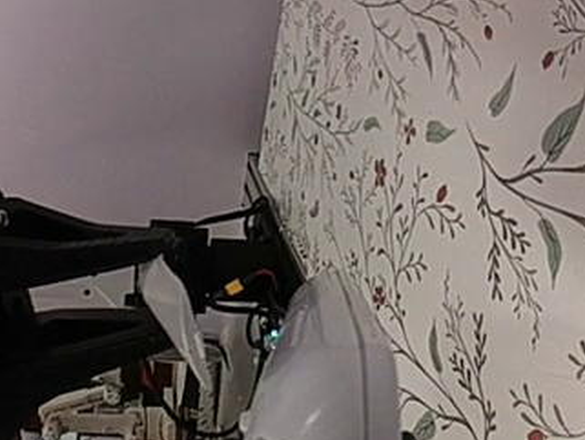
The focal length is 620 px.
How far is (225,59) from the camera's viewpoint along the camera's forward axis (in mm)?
733

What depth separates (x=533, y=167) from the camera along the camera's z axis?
235 millimetres

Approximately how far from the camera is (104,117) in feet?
2.420

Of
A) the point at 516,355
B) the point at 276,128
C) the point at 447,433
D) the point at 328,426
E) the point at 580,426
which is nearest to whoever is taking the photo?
the point at 328,426

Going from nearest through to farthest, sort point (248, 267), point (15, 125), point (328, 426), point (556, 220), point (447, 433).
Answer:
point (328, 426) → point (556, 220) → point (447, 433) → point (248, 267) → point (15, 125)

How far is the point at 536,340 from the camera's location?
0.747 feet

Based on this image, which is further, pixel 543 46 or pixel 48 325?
pixel 543 46

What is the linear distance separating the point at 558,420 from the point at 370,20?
0.296m

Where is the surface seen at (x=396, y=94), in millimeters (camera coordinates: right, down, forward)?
(63, -75, 365)

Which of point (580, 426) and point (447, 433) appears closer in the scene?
point (580, 426)

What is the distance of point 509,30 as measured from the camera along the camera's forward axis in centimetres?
24.9

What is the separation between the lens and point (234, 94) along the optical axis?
75.5cm

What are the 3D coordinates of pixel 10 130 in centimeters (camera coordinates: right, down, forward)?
(-35.3, -10.4, 71.8)

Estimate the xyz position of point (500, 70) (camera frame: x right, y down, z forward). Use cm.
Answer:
(9.2, -6.5, 25.8)

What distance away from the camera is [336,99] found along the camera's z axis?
47.4cm

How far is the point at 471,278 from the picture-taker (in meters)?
0.278

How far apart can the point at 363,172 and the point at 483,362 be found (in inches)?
7.19

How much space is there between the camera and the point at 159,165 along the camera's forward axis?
2.561 ft

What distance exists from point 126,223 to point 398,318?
0.533 metres

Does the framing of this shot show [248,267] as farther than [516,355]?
Yes

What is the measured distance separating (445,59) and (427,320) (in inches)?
5.34

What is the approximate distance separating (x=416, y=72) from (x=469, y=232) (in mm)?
107

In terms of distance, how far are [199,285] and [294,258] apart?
0.093 metres
